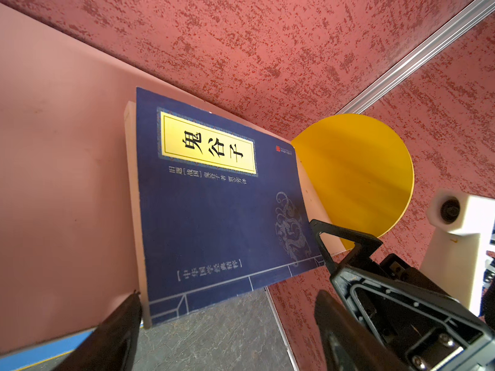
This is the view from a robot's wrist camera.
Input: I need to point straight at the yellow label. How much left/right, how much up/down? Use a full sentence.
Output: The end effector points straight at the yellow label after shifting 27 millimeters left and 43 millimeters up.
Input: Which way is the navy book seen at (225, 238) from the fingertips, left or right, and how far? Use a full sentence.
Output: To be in line with the navy book, the fingertips should slide 2 millimeters left.
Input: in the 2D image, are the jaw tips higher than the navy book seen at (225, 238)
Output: No.
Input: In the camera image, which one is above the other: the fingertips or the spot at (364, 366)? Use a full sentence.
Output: The fingertips appear above the spot at (364, 366) in the camera image.
